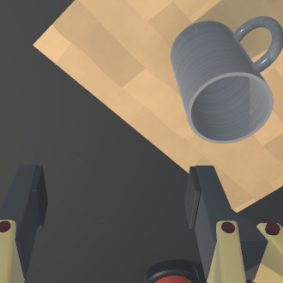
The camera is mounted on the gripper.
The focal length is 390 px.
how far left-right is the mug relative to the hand The side offset from the fingertips to the mug works out to 11.4 cm to the right.
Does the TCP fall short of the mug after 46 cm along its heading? no
